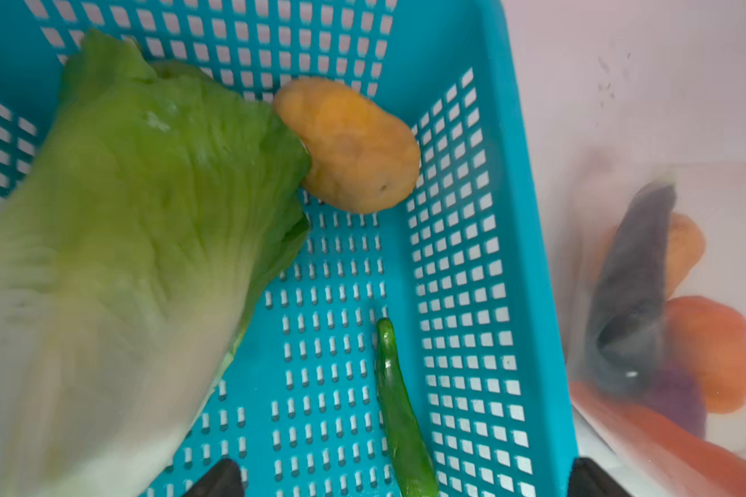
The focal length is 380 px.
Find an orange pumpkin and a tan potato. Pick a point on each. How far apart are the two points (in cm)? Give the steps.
Orange pumpkin: at (712, 343), depth ≈ 24.8 cm
Tan potato: at (362, 145), depth ≈ 20.2 cm
Offset in the image plane ≈ 25.1 cm
Depth offset = 24.8 − 20.2 = 4.6 cm
Straight-line distance = √(offset in the image plane² + depth offset²) = √(25.1² + 4.6²) = 25.5 cm
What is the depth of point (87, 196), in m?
0.131
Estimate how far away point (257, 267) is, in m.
0.177
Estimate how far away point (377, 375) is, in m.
0.237
